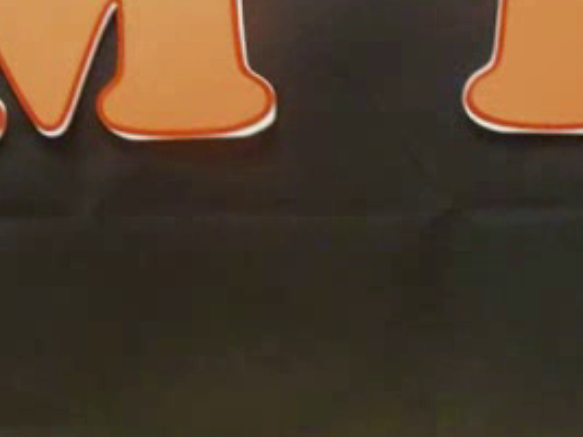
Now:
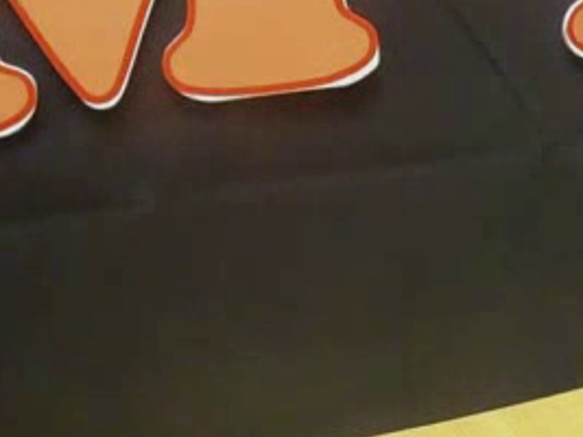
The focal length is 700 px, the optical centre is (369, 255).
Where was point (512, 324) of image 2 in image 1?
[413, 376]
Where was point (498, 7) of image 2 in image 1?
[400, 73]
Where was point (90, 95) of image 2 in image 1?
[43, 123]
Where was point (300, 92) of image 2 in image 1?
[205, 139]
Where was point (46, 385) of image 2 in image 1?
[0, 358]
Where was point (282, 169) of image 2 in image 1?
[193, 203]
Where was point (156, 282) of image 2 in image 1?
[88, 286]
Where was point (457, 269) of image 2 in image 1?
[355, 315]
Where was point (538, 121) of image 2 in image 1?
[438, 182]
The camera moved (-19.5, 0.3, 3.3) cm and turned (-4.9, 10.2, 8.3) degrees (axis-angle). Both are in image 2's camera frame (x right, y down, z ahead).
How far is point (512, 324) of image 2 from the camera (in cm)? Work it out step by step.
In image 1: (413, 376)
Lens distortion: too large to triangulate
Depth by eye: about 64.0 cm
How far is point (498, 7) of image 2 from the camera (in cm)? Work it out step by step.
In image 1: (400, 73)
Lens distortion: too large to triangulate
Depth by eye: about 48.5 cm
